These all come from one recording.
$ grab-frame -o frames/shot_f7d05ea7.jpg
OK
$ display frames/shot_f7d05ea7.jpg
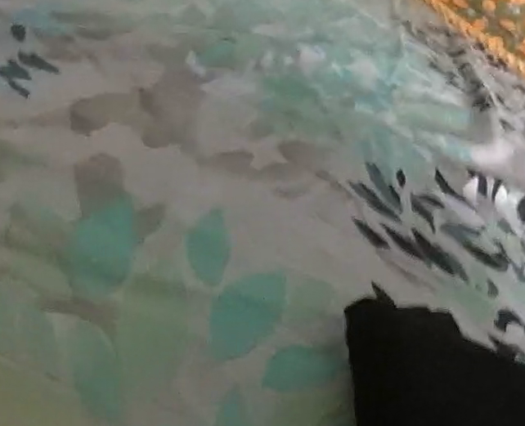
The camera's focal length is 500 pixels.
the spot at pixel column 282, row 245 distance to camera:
294 mm
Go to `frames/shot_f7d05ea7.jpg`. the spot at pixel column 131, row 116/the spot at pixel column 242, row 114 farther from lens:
The spot at pixel column 242, row 114
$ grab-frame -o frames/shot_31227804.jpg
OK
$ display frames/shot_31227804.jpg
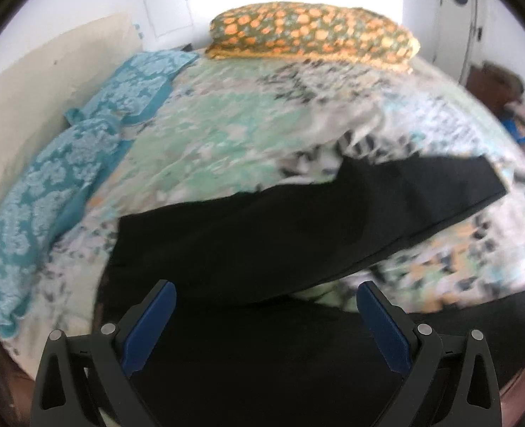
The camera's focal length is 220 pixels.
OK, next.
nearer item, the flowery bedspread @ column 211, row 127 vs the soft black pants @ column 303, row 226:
The soft black pants
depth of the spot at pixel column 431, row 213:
294 mm
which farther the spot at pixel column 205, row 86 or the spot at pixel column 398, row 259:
The spot at pixel column 205, row 86
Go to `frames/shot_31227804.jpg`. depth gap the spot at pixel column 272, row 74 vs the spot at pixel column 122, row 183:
273 mm
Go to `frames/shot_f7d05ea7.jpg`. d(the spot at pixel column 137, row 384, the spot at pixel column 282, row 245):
129 mm
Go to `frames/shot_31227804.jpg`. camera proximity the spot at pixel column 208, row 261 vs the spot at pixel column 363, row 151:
The spot at pixel column 208, row 261
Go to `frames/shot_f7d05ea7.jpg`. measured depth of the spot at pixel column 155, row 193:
281 mm
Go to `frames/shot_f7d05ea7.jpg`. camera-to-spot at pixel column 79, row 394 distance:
179 mm
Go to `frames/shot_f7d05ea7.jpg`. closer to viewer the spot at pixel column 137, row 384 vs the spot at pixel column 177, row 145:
The spot at pixel column 137, row 384
